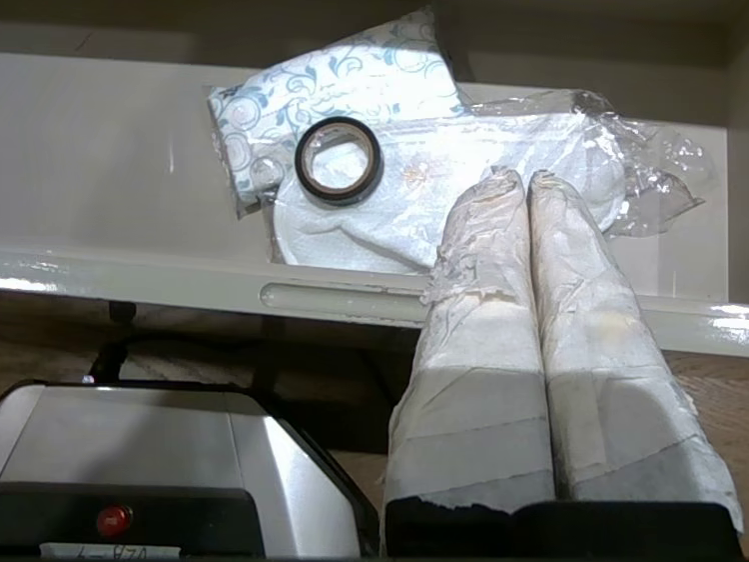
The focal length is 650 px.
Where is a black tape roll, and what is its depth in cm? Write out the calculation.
Pixel: (339, 129)
Opposite edges: (319, 122), (358, 201)
Size in the image = sqrt((358 - 319)**2 + (201 - 122)**2) = 88 px
Actual size ~ 6.8 cm
Distance = focal length * actual size / size in the image = 650 * 6.8 / 88 = 50.2 cm
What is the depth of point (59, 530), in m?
0.595
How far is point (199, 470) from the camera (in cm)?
61.1
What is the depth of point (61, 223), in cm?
52.9
